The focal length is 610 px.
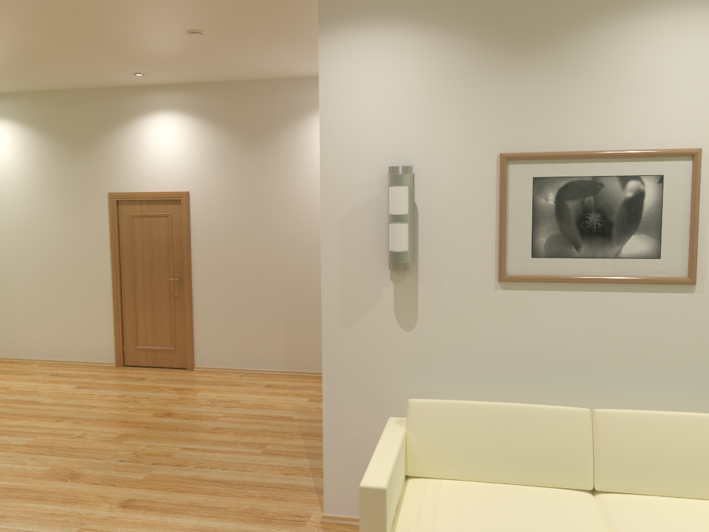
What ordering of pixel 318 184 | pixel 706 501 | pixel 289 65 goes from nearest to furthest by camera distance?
1. pixel 706 501
2. pixel 289 65
3. pixel 318 184

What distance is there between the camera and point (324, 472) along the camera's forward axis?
3.69 meters

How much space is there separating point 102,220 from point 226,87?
2201mm

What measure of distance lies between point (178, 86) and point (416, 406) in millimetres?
5290

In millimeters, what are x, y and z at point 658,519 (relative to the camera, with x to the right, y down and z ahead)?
(1325, 1108, 2681)

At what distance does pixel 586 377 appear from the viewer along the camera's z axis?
3.34 metres

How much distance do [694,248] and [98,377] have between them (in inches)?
245

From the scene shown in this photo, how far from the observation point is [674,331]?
10.6 ft

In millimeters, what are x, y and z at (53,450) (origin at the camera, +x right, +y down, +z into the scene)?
(-2384, 1462, 4866)

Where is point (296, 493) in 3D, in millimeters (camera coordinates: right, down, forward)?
(-386, 1518, 4098)

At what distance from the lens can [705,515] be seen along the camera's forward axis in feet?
8.92

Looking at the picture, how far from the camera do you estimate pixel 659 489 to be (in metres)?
2.91

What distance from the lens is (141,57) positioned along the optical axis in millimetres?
5873

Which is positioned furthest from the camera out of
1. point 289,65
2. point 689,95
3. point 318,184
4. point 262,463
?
point 318,184

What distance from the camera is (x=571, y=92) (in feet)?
10.6

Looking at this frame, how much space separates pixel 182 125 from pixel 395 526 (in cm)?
561

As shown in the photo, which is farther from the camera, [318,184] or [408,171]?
[318,184]

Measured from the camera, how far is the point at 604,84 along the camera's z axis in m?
3.19

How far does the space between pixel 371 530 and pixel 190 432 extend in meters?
3.10

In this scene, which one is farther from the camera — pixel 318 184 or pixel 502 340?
pixel 318 184

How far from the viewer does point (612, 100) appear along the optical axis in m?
3.19

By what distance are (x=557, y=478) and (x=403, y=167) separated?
5.86 feet

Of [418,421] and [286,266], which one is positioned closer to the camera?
[418,421]
